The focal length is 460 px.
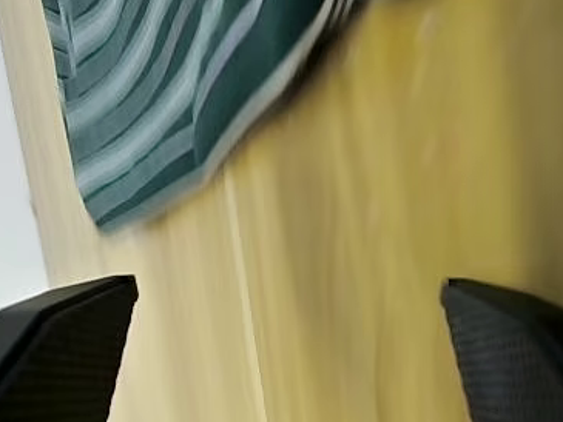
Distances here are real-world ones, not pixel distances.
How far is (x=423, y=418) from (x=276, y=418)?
0.077 meters

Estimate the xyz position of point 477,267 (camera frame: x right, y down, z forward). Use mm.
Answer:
(43, 13, 104)

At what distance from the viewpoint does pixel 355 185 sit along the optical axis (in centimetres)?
13.0

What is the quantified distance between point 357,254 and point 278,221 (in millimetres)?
38

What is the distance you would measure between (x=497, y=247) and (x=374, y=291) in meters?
0.039

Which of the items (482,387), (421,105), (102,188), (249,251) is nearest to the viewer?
(482,387)

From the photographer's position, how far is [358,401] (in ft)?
0.458

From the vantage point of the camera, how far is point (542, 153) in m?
0.091

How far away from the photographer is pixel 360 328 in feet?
0.446

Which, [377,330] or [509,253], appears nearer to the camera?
[509,253]

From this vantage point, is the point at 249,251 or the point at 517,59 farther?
the point at 249,251

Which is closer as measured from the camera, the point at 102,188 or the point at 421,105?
the point at 421,105

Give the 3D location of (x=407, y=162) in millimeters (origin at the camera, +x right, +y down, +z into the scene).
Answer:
(31, -12, 116)

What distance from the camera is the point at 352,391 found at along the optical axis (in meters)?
0.141

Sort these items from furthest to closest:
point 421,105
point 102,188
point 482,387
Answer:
point 102,188, point 421,105, point 482,387

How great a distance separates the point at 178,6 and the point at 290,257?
0.362 feet

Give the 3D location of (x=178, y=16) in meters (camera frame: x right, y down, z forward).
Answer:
(-0.041, -0.077, 0.191)

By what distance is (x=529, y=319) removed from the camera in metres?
0.069

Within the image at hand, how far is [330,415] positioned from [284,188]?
7.7 centimetres

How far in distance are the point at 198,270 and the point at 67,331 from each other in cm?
15.2

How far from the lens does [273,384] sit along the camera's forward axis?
17.9 cm

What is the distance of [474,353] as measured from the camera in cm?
8.4

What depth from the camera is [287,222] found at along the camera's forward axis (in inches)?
6.24
